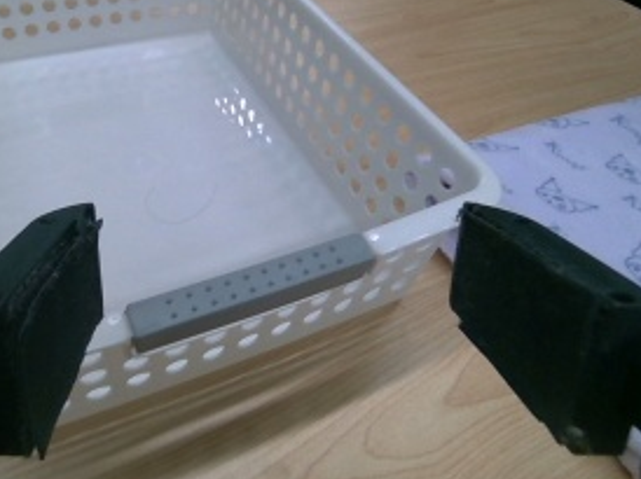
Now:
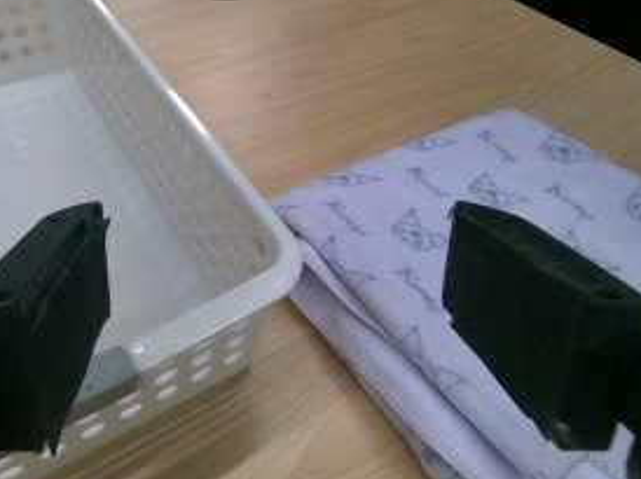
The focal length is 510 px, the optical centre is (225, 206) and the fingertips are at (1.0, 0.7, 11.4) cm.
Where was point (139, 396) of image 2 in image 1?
[327, 300]
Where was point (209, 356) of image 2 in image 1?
[387, 275]
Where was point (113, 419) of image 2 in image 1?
[298, 320]
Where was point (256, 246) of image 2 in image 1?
[440, 179]
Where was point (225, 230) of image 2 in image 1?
[400, 168]
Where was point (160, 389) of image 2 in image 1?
[342, 298]
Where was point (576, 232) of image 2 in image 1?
out of view
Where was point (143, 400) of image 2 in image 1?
[325, 307]
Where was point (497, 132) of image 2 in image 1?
[631, 117]
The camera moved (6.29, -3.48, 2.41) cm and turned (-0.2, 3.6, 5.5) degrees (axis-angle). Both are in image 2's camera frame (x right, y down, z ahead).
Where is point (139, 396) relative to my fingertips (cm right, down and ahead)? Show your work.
Same point in image 1: (327, 300)
Lens distortion: small
Without the rotation = (327, 300) rotated by (0.2, -3.6, -5.5) degrees = (302, 289)
Parallax in x = 302 − 139 = 163 px
Pixels from centre = 302 − 225 = 77 px
Depth = (focal length × move right − pixels from centre × move ahead) ÷ parallax = (510 × 6.29 − 77 × 2.41) ÷ 163 = (3207.9 − 185.57) ÷ 163 = 3022.33 ÷ 163 = 18.5 cm
Right of the camera = (x − centre x) × depth ÷ focal length = (139 − 225) × 18.5 ÷ 510 = -3.1 cm
Down from the camera = (y − centre y) × depth ÷ focal length = (396 − 206) × 18.5 ÷ 510 = 6.9 cm
From the fingertips = (right, down, depth) − fingertips = (-3.1, 6.9, 18.5) − (1.0, 0.7, 11.4) = (-4.1, 6.2, 7.1) cm
Between the fingers? no
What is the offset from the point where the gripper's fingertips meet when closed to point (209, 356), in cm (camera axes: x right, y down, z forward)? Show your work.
Same point in image 1: (387, 275)
Lens distortion: small
Without the rotation = (387, 275) rotated by (0.2, -3.6, -5.5) degrees = (358, 258)
Parallax in x = 358 − 209 = 149 px
Pixels from centre = 358 − 225 = 133 px
Depth = (focal length × move right − pixels from centre × move ahead) ÷ parallax = (510 × 6.29 − 133 × 2.41) ÷ 149 = (3207.9 − 320.53) ÷ 149 = 2887.37 ÷ 149 = 19.4 cm
Right of the camera = (x − centre x) × depth ÷ focal length = (209 − 225) × 19.4 ÷ 510 = -0.6 cm
Down from the camera = (y − centre y) × depth ÷ focal length = (356 − 206) × 19.4 ÷ 510 = 5.7 cm
From the fingertips = (right, down, depth) − fingertips = (-0.6, 5.7, 19.4) − (1.0, 0.7, 11.4) = (-1.6, 5.0, 8.0) cm
Between the fingers? no
